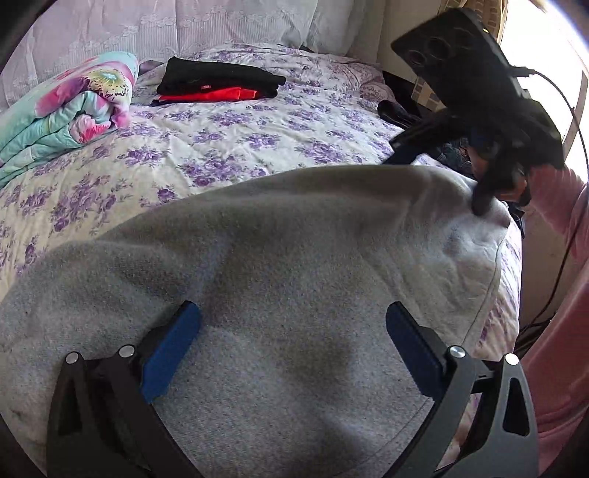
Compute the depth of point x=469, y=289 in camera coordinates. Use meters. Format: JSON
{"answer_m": 0.153}

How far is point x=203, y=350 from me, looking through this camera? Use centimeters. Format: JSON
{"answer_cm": 9.3}

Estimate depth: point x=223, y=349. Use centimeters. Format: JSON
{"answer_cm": 9.7}

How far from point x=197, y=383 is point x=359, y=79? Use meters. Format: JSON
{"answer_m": 0.963}

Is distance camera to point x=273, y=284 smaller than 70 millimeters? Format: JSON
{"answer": false}

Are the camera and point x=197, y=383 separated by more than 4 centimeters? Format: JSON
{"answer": true}

